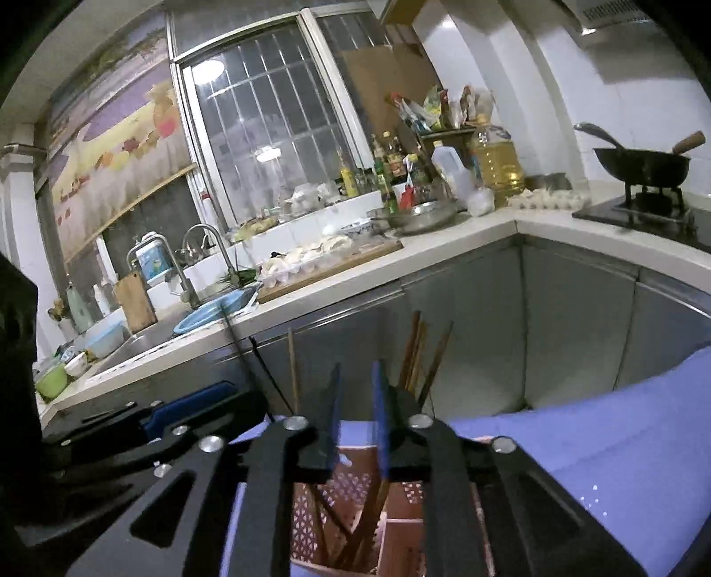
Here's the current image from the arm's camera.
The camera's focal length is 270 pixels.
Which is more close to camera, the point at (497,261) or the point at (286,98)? The point at (497,261)
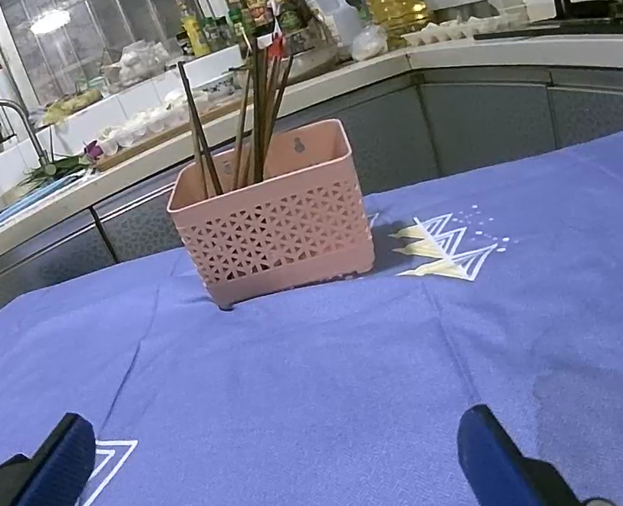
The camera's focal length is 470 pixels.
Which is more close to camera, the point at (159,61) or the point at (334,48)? The point at (334,48)
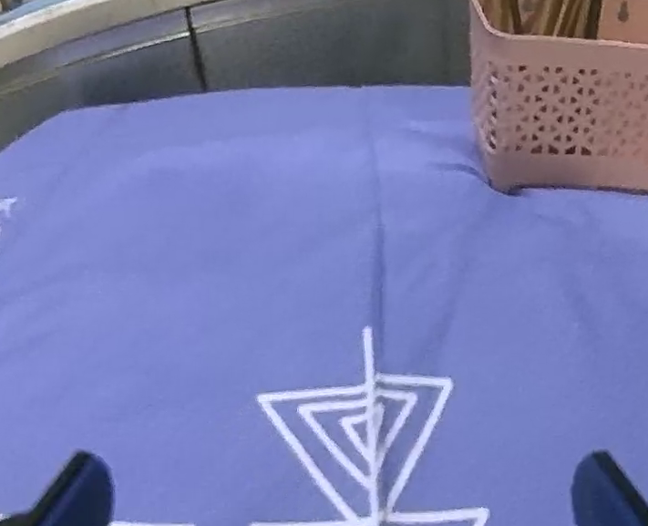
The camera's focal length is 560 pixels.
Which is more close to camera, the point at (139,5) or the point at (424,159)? The point at (424,159)
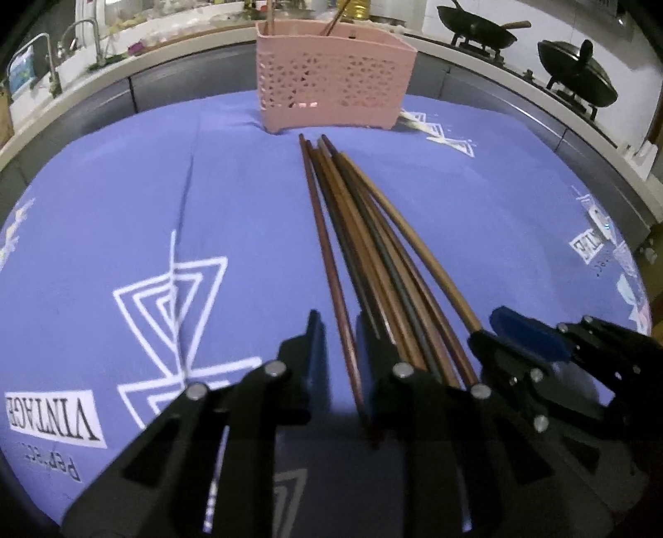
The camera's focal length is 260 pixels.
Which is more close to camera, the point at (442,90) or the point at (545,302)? The point at (545,302)
